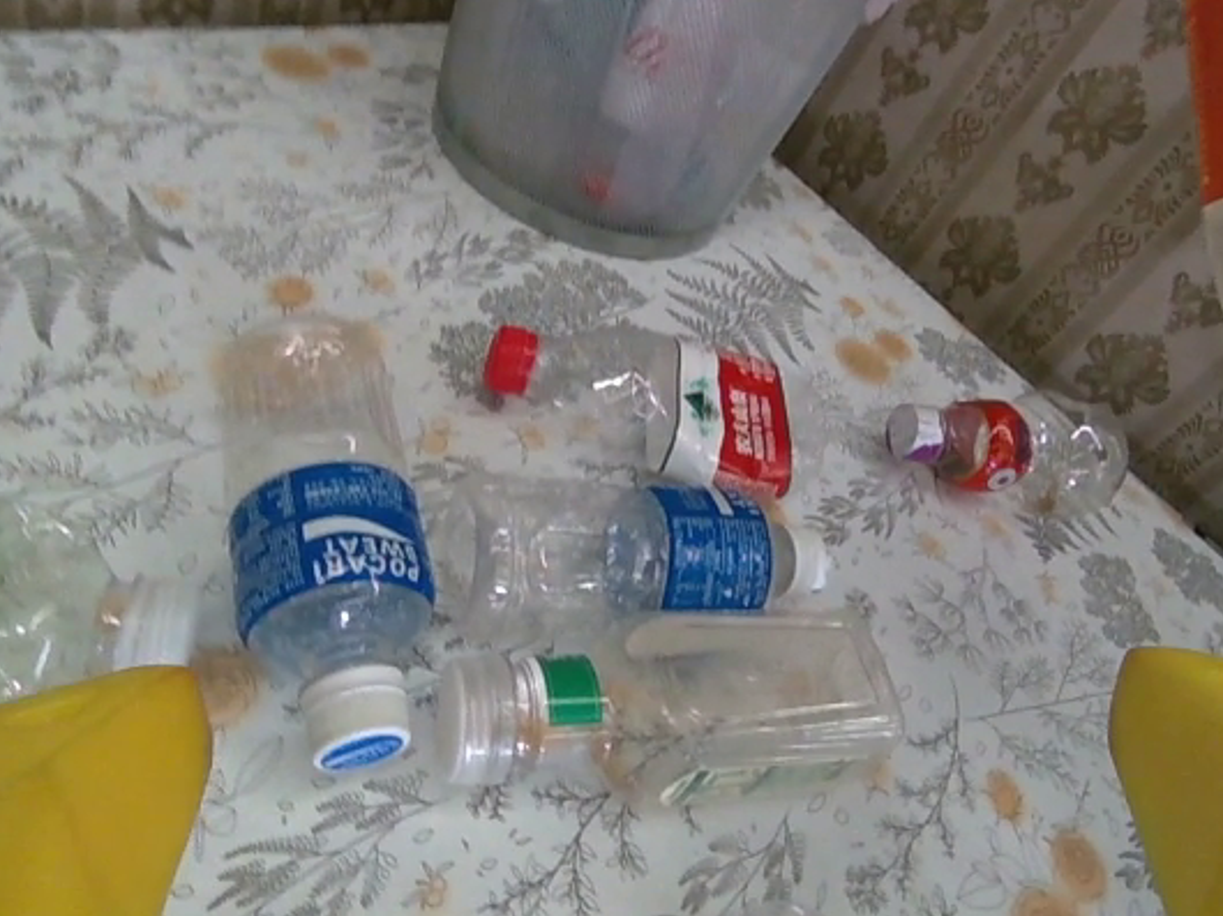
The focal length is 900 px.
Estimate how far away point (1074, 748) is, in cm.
43.1
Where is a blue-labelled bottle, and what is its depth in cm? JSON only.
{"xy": [333, 573], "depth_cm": 27.6}
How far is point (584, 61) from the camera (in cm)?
47.0
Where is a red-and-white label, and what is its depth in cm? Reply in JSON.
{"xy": [732, 439], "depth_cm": 43.1}
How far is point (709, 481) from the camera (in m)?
0.421
